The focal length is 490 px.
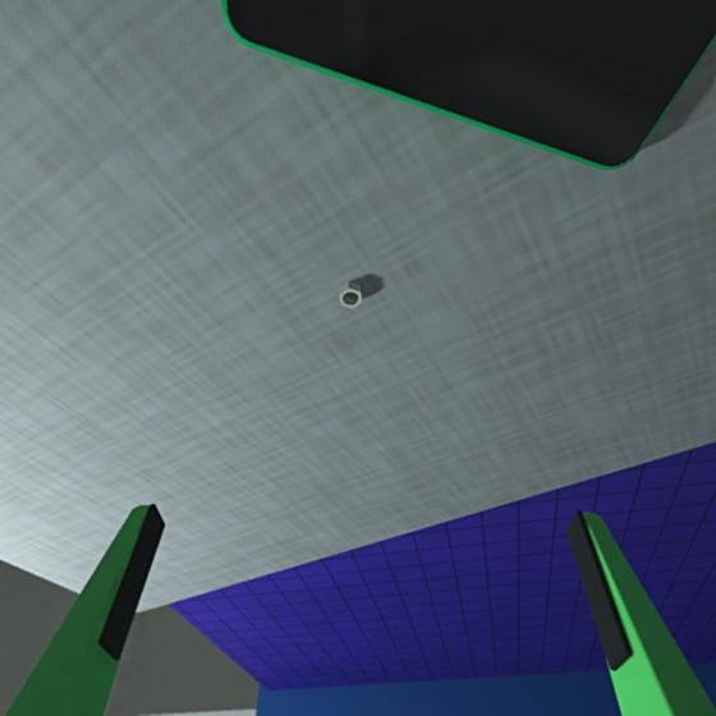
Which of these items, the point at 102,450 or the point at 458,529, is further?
the point at 458,529

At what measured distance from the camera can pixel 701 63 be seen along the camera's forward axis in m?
0.156

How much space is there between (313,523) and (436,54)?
0.291 metres

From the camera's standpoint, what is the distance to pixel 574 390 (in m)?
0.255

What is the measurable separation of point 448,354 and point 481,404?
0.042 m

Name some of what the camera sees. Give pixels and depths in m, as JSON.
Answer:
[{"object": "nut", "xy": [350, 301], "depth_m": 0.215}]

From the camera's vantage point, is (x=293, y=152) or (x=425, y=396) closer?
(x=293, y=152)

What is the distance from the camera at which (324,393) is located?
257 millimetres

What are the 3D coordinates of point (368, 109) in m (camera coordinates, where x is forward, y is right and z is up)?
(0.166, 0.004, 0.084)

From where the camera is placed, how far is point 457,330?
0.750ft

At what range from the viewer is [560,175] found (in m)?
0.180

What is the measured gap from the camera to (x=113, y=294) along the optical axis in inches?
8.52

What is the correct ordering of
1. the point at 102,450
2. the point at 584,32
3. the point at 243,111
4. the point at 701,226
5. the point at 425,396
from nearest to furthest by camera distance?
the point at 584,32
the point at 243,111
the point at 701,226
the point at 425,396
the point at 102,450

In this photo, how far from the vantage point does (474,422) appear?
0.272 metres

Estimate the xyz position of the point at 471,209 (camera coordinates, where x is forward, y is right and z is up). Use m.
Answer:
(0.189, 0.044, 0.058)

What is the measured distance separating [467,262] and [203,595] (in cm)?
37.8

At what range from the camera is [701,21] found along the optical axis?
5.59 inches

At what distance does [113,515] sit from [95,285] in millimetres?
197
